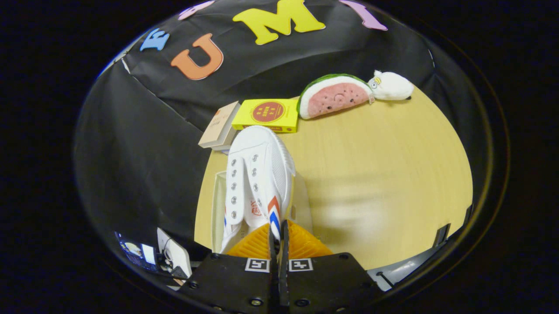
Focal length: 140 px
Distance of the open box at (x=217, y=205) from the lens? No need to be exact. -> 32cm
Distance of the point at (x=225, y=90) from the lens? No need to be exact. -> 71cm
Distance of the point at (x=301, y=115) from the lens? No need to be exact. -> 53cm
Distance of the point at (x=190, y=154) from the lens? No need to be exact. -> 91cm
